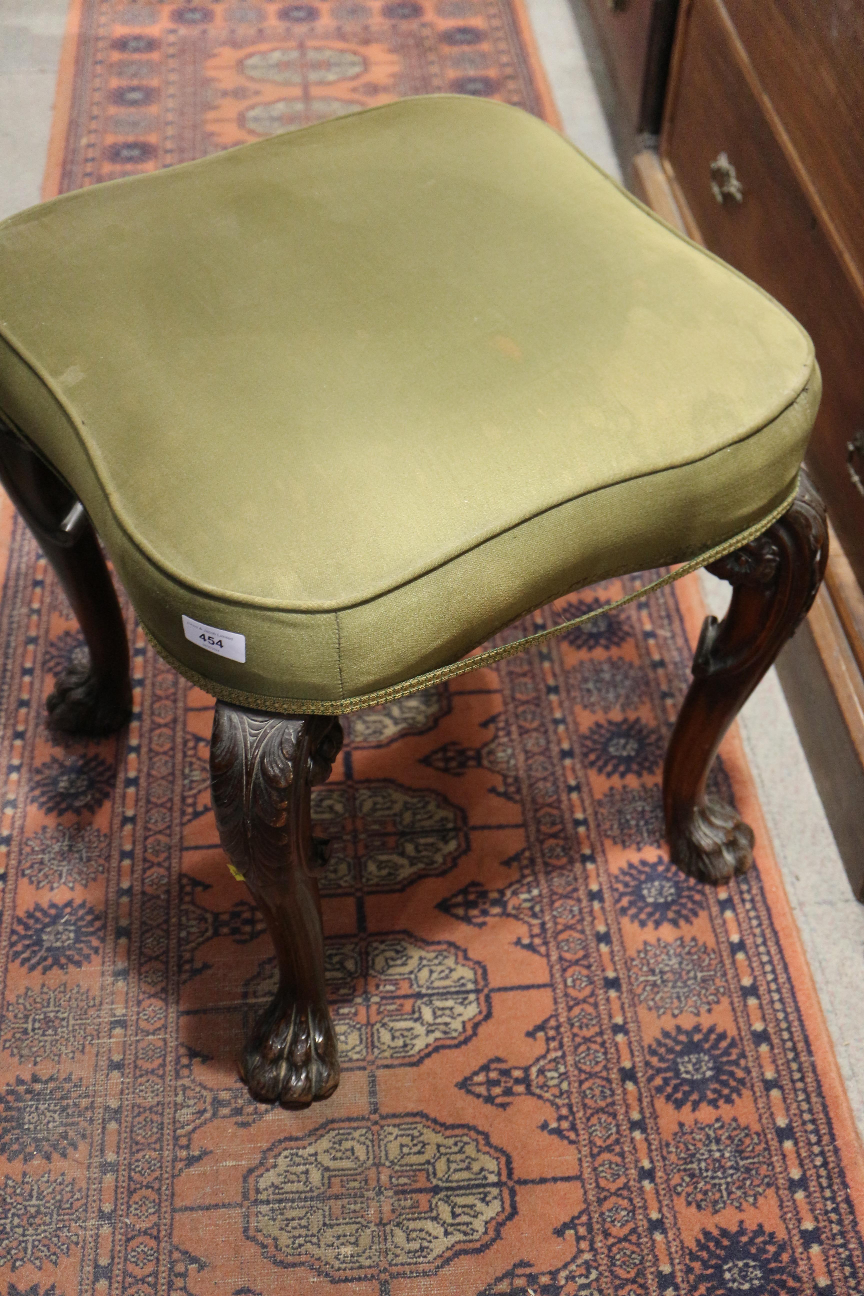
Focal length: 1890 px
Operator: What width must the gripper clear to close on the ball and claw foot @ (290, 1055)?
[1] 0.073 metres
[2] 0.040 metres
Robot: 1
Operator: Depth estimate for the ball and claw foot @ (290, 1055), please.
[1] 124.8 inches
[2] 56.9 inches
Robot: 2
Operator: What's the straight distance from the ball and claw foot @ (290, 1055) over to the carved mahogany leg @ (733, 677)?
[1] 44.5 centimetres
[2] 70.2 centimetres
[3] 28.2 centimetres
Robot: 1
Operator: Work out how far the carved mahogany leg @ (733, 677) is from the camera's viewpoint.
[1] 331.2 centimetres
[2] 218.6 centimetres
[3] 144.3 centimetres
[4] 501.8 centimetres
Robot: 3
